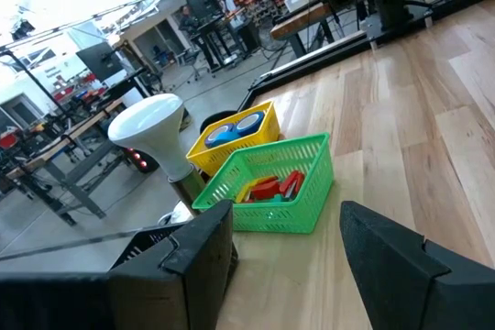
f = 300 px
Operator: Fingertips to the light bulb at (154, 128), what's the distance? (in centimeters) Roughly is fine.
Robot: approx. 26 centimeters
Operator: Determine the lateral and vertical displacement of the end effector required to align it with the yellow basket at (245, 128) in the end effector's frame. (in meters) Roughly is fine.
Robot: left by 0.05 meters; down by 0.05 meters
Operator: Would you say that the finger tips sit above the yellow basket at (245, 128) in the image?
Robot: no
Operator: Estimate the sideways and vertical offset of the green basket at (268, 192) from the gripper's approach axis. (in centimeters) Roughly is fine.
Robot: left by 1 centimeter; down by 11 centimeters
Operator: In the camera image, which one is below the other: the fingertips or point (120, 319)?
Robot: point (120, 319)
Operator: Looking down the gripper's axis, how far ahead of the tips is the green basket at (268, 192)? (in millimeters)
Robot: approx. 262 millimeters
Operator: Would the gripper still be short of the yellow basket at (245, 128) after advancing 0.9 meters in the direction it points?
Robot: no
